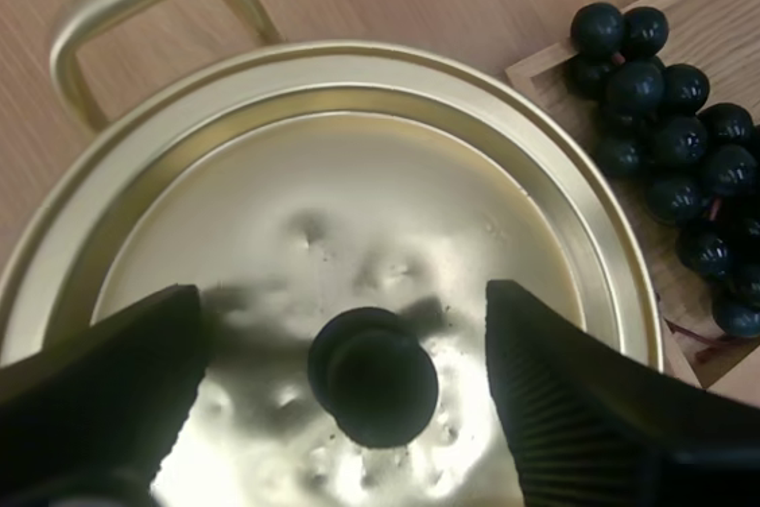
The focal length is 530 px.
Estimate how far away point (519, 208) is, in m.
0.15
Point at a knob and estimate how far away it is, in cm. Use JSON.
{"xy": [373, 375], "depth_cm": 10.7}
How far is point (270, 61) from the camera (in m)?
0.14
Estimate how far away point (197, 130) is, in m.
0.13
